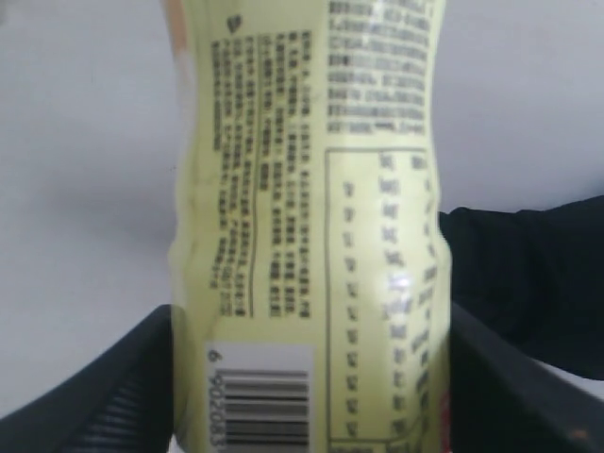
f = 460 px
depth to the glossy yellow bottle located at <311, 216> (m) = 0.075
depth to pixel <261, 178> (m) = 0.077
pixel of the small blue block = no small blue block in view
